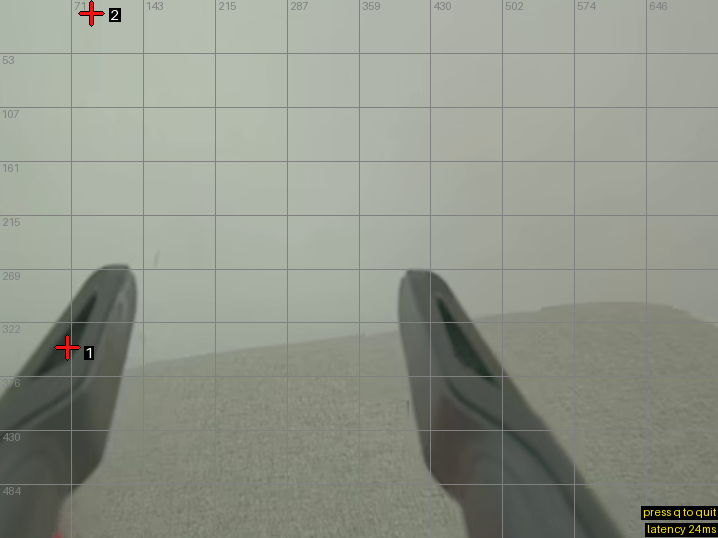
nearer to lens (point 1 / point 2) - Point 1.
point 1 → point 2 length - 24.6 inches.
